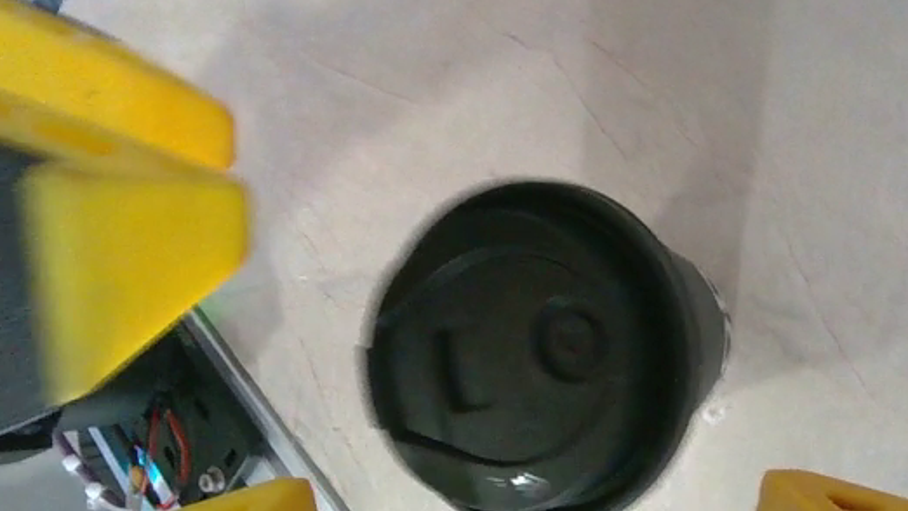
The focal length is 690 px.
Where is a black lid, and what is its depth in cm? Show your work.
Location: (526, 362)
Edge pixels: (446, 494), (631, 216)
Span in pixels = √((631 − 446)² + (494 − 216)²) = 334 px
Actual span ≈ 8.0 cm
Distance = focal length × actual span ÷ span in pixels = 690 × 8.0 ÷ 334 = 16.5 cm
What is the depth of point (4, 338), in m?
0.09
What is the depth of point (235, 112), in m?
0.39
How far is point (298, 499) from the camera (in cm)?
8.9
